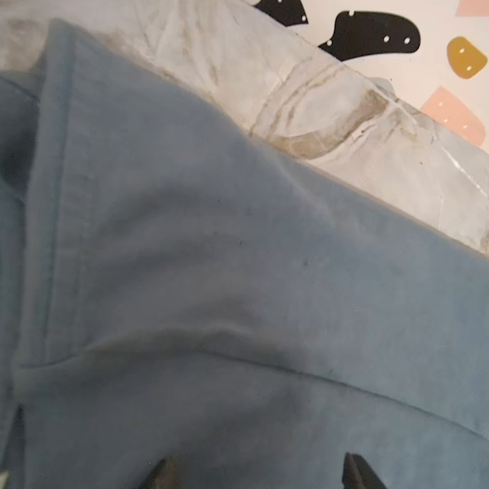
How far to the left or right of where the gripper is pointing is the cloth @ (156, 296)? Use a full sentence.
To line the gripper up with the cloth @ (156, 296), it needs to move 3.3 centimeters left.
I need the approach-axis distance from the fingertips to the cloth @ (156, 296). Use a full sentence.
The gripper's remaining advance to be level with the cloth @ (156, 296) is 3.2 centimeters.
